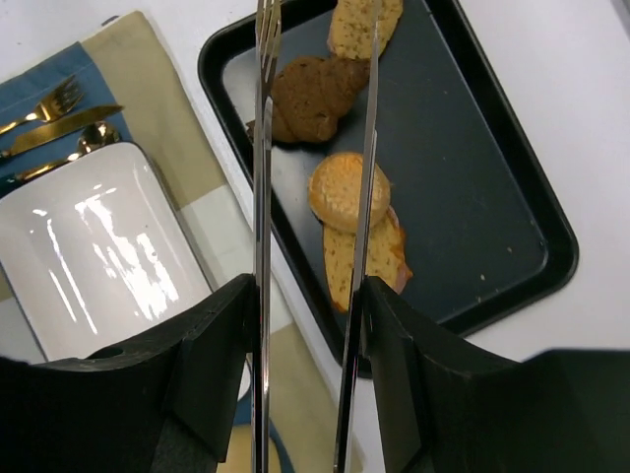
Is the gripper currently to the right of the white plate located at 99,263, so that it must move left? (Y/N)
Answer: Y
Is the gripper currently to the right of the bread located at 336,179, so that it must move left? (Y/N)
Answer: N
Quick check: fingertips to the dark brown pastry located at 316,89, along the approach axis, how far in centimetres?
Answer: 20.7 cm
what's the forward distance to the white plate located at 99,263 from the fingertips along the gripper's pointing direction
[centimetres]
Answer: 12.0 cm
